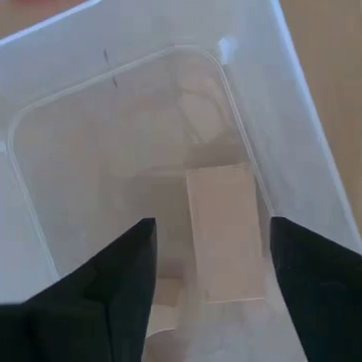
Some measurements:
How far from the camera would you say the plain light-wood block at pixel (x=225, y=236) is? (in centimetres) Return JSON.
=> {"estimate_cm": 14.7}
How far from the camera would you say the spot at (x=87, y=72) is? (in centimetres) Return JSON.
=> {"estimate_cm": 16.2}
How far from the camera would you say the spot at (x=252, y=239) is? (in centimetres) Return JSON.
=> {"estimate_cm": 14.7}
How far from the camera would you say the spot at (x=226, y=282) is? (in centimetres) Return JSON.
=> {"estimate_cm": 14.7}
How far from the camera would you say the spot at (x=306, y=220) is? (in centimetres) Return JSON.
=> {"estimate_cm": 15.8}
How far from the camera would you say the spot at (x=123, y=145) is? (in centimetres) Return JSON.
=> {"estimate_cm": 16.6}
